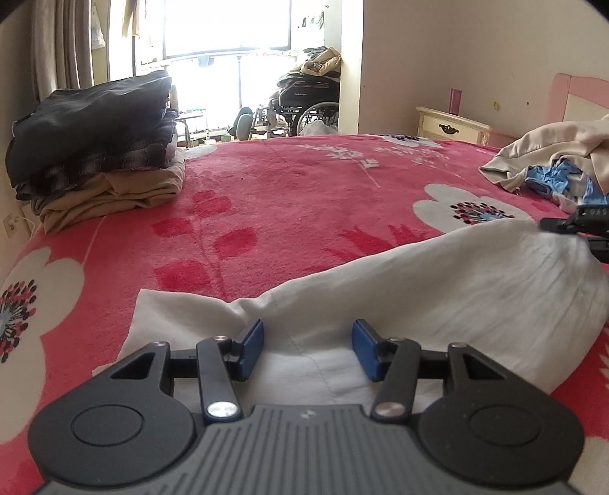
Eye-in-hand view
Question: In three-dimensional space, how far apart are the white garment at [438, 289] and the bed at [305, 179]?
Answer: 29.2 centimetres

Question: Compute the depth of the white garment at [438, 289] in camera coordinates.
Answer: 16.6 centimetres

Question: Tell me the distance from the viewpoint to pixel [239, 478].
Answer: 4.1 centimetres

